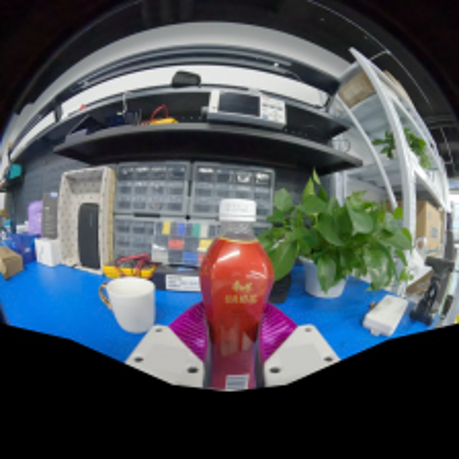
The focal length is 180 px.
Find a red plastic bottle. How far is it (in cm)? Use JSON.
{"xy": [236, 275], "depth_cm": 9.3}
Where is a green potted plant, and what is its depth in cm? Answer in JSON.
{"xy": [332, 240], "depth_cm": 28.2}
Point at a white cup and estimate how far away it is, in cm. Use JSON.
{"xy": [132, 300], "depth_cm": 22.3}
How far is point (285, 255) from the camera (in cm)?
36.1
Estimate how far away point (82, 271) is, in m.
0.44
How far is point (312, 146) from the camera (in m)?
0.46
